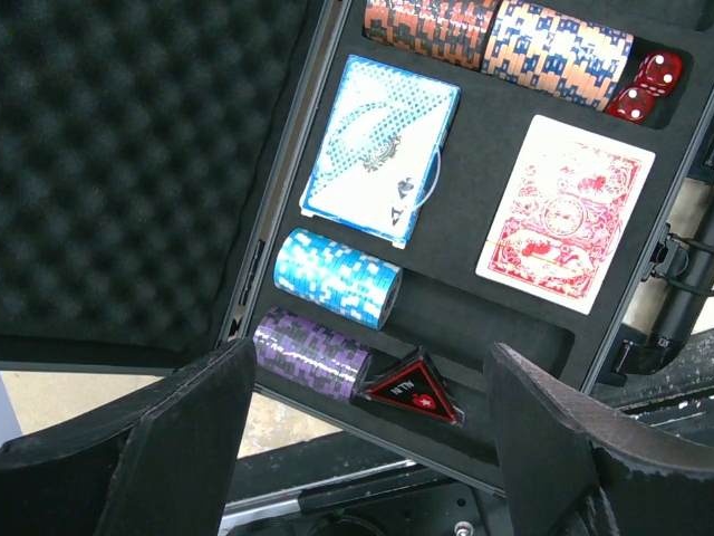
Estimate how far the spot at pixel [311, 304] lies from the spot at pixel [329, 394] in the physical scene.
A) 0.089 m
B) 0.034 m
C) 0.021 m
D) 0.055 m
D) 0.055 m

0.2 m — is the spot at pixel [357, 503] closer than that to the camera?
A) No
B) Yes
A) No

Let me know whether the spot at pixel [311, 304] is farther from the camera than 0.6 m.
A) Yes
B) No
B) No

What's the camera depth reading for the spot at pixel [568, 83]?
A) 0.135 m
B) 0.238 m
B) 0.238 m

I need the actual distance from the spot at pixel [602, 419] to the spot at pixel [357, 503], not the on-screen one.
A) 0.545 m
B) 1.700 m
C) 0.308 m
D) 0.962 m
C) 0.308 m

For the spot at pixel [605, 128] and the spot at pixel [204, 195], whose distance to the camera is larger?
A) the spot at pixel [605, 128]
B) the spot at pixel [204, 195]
B) the spot at pixel [204, 195]

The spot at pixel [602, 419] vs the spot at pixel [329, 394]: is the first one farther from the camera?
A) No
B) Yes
A) No

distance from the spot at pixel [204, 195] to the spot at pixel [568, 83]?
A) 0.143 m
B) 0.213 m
B) 0.213 m

